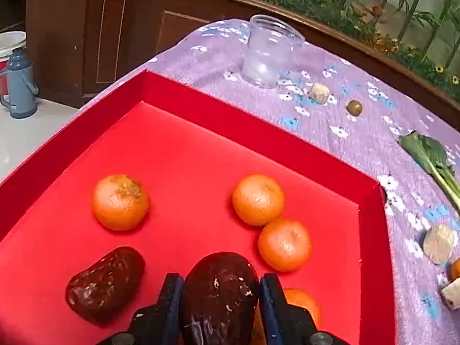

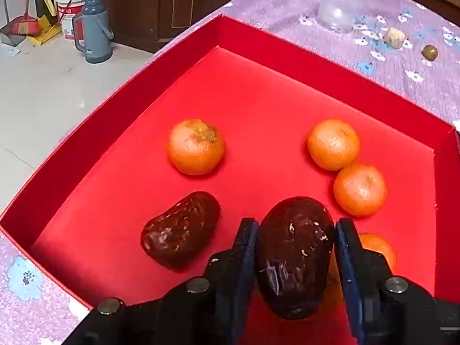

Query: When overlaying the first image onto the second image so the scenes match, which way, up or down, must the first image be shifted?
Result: Up.
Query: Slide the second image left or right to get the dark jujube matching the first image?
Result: Left.
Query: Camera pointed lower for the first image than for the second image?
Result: No.
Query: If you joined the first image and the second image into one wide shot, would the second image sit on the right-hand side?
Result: No.
